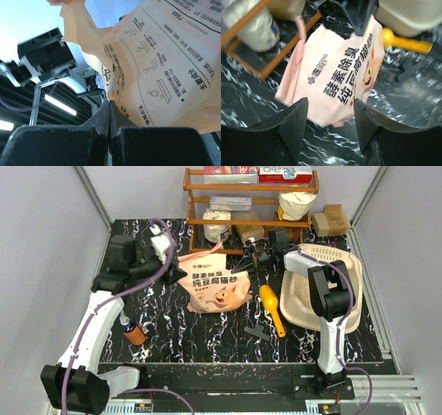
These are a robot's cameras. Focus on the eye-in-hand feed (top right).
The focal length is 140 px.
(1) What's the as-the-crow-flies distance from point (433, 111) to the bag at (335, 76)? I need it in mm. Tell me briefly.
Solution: Roughly 336 mm in a straight line.
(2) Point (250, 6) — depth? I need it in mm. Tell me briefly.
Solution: 341 mm from the camera.
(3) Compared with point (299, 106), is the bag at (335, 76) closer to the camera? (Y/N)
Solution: N
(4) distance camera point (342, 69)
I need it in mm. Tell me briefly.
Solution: Roughly 242 mm from the viewpoint.
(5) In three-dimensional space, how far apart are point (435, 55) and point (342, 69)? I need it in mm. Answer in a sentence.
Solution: It comes to 382 mm.
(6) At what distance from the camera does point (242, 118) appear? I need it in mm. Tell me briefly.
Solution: 402 mm, roughly.
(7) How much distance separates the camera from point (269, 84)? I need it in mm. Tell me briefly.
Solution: Somewhere near 433 mm.
